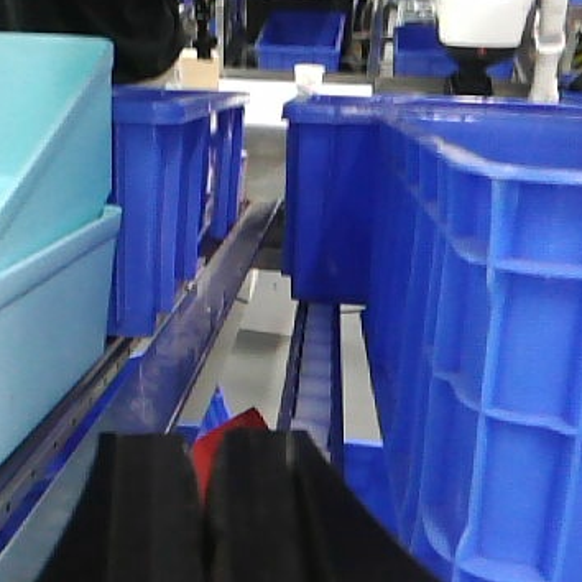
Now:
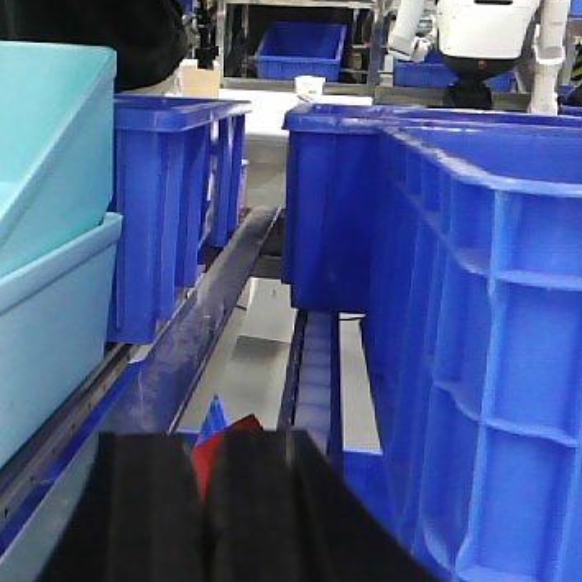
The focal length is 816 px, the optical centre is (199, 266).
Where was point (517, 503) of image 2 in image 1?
[517, 493]
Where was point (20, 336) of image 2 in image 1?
[19, 330]
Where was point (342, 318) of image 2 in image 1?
[343, 310]
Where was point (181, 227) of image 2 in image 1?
[181, 220]
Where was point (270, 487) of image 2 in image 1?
on the gripper
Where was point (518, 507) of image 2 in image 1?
[518, 496]
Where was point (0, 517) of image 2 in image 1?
[2, 511]
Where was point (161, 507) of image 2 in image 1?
on the gripper
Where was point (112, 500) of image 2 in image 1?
on the gripper
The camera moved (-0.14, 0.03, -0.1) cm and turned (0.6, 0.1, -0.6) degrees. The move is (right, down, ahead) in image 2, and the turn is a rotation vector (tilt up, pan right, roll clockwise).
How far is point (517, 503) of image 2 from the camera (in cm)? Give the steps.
Same point in image 1: (517, 493)
Lens distortion: small
With the camera's turn undone = (517, 493) rotated by (-0.6, -0.1, 0.6) degrees = (514, 505)
Disparity in x = 514 - 517 = -3 px, too small to triangulate
Estimated depth ≈ 27.5 cm
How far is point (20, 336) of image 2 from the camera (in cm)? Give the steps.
Same point in image 1: (19, 330)
Lens distortion: small
With the camera's turn undone = (19, 330) rotated by (-0.6, -0.1, 0.6) degrees = (17, 337)
Disparity in x = 17 - 20 = -3 px, too small to triangulate
Estimated depth ≈ 39.6 cm
